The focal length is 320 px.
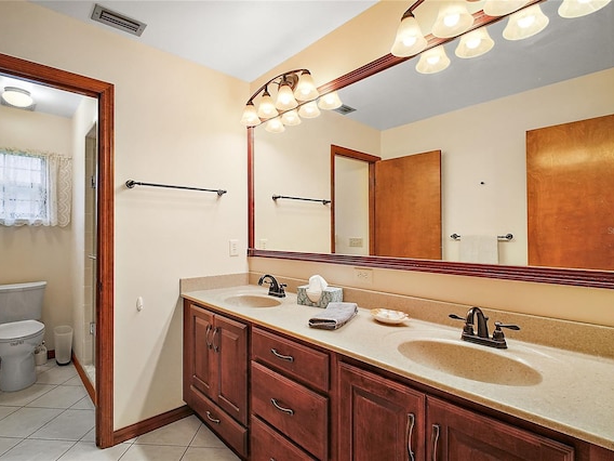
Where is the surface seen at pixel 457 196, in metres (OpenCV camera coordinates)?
(0.68, -0.15, 1.44)

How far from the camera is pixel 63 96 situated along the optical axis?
275cm

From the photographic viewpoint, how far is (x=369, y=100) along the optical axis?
1.79 meters

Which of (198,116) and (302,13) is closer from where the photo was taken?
(302,13)

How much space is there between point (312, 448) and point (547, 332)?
0.99 m

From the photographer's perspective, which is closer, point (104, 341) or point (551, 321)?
point (551, 321)

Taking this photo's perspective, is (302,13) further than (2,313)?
No

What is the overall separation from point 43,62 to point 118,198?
804 mm

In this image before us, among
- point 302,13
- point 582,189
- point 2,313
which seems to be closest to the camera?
point 582,189

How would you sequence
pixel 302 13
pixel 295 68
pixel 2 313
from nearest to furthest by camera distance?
1. pixel 302 13
2. pixel 295 68
3. pixel 2 313

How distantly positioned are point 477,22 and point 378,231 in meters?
1.02

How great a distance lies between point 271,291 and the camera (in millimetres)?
2079

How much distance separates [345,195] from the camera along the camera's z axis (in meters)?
1.95

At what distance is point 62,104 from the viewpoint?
2.91 metres

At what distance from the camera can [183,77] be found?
7.23 feet

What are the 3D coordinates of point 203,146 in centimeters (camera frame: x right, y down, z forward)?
(-76, -62, 230)

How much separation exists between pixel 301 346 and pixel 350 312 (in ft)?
1.05

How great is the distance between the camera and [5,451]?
179cm

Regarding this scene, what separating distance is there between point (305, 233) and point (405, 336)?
3.57 ft

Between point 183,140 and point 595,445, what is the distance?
2.39m

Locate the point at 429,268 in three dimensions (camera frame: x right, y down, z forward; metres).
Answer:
(0.58, 0.18, 1.51)

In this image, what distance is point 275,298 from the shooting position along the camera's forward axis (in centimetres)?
203

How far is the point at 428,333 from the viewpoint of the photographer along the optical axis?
131 centimetres
